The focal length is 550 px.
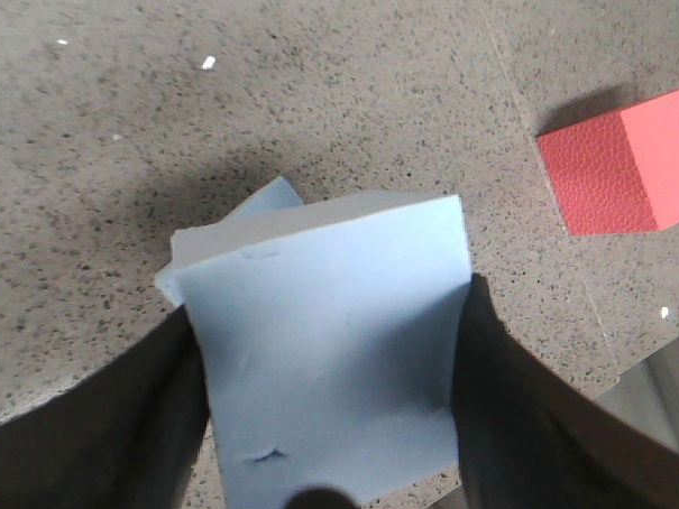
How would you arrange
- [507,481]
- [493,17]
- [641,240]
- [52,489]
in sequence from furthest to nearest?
[641,240]
[493,17]
[507,481]
[52,489]

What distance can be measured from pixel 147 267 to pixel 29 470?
18.7 centimetres

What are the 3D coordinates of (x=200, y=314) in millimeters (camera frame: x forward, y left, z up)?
(103, 26, -11)

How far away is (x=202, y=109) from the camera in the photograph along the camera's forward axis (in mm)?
253

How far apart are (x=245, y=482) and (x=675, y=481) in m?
0.077

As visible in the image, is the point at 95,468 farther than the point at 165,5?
No

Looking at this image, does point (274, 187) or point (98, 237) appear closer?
point (274, 187)

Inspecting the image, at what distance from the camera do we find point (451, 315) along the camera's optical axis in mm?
118

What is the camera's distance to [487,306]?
11.1cm

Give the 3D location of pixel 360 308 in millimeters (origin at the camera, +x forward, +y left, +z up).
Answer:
(111, -4, -11)

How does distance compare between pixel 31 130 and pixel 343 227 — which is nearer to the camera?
pixel 343 227

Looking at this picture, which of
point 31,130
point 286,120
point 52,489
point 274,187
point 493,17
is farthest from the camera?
point 493,17

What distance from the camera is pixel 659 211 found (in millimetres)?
256

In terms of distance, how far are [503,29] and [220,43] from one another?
158 mm

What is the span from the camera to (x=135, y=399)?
0.080 meters

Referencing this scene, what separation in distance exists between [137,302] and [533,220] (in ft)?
0.689

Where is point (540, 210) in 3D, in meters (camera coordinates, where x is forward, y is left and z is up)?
(0.308, -0.113, 0.025)

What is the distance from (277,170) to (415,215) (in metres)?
0.162

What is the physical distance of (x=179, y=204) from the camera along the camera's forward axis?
249mm

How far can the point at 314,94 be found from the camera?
270mm

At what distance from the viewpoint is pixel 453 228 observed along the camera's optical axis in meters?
0.115

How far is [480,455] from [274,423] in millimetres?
40

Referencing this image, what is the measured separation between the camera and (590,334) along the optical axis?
0.318 meters
